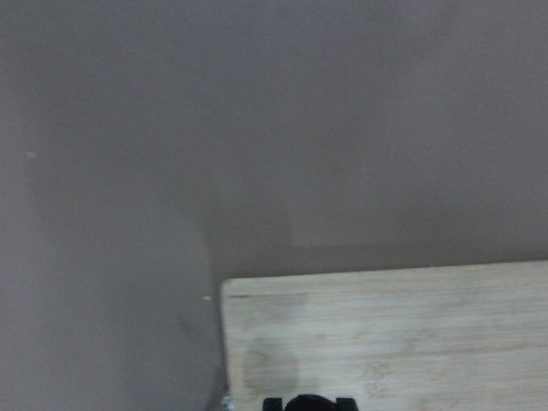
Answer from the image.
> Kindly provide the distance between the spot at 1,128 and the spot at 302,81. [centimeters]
Around 12.9 centimeters, point to point.
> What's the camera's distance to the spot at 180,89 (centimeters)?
The depth is 16.7 centimeters.
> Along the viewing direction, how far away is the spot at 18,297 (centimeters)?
It's about 19.0 centimeters away.
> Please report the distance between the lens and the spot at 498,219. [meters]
I'd estimate 0.192 meters.
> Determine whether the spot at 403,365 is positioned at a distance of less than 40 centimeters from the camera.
Yes
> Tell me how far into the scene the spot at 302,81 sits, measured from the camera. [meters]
Its depth is about 0.169 meters.
